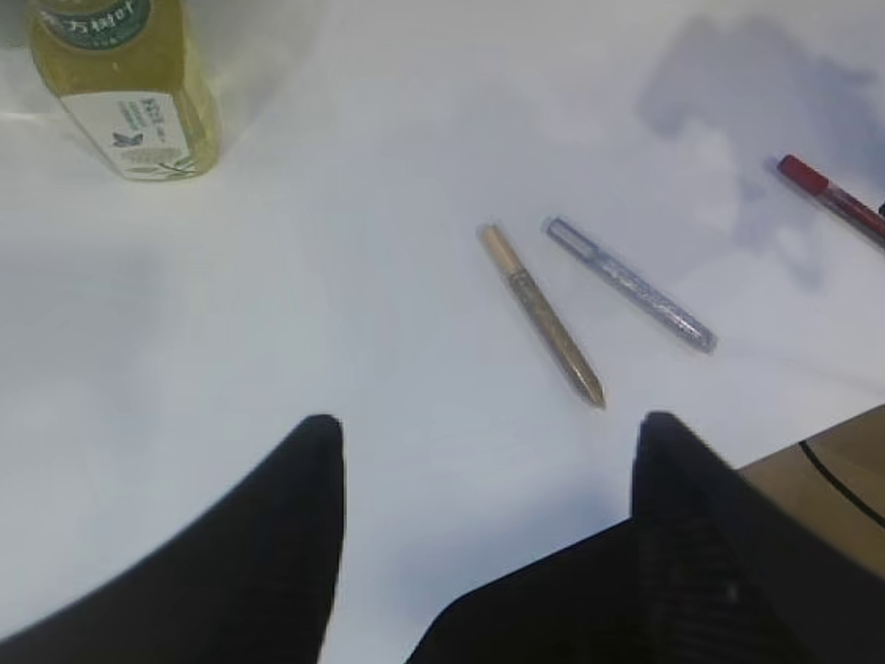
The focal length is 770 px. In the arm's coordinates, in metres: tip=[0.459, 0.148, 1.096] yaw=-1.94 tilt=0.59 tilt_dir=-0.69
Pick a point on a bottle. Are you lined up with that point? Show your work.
Bottle: pixel (110, 46)
Going straight down, the gripper lands at: (359, 426)
Offset right in the image ≈ -0.110 m
Offset up in the image ≈ 0.148 m
Image right, in the arm's axes = (cos(yaw), sin(yaw)) = (cos(-1.94), sin(-1.94)) = (-0.361, -0.933)
Image up, in the arm's axes = (-sin(yaw), cos(yaw)) = (0.933, -0.361)
Move = offset right × image right + offset up × image up = -0.110 × (-0.361, -0.933) + 0.148 × (0.933, -0.361) = (0.178, 0.049) m
Goal = tip + move = (0.459, 0.148) + (0.178, 0.049) = (0.637, 0.197) m
Distance to move = √(0.178² + 0.049²) = 0.185 m
Lined up (within 0.02 m)? 0.185 ≥ 0.02, so no
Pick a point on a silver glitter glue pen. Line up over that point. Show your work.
Silver glitter glue pen: pixel (578, 245)
Going straight down, the gripper lands at: (359, 426)
Offset right in the image ≈ 0.131 m
Offset up in the image ≈ 0.111 m
Image right, in the arm's axes = (cos(yaw), sin(yaw)) = (cos(-1.94), sin(-1.94)) = (-0.361, -0.933)
Image up, in the arm's axes = (-sin(yaw), cos(yaw)) = (0.933, -0.361)
Move = offset right × image right + offset up × image up = 0.131 × (-0.361, -0.933) + 0.111 × (0.933, -0.361) = (0.056, -0.162) m
Goal = tip + move = (0.459, 0.148) + (0.056, -0.162) = (0.515, -0.014) m
Distance to move = √(0.056² + (-0.162)²) = 0.171 m
Lined up before the move (within 0.02 m)? 0.171 ≥ 0.02, so no
